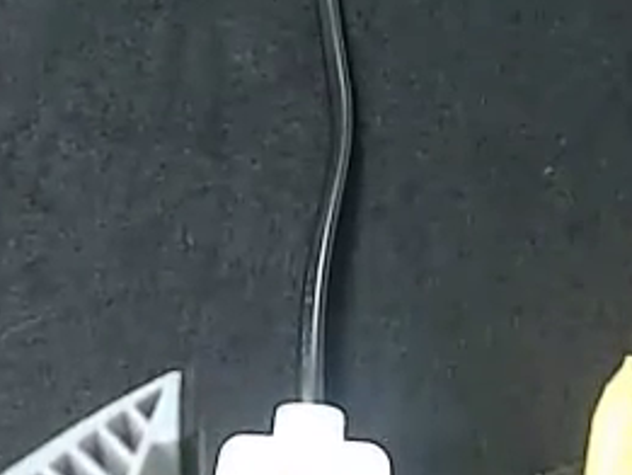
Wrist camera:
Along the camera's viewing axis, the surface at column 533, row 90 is 8.6 inches out.
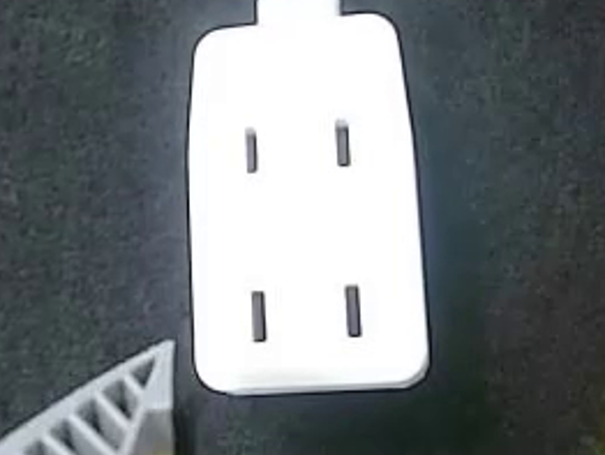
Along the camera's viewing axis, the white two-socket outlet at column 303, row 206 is 5.2 inches out.
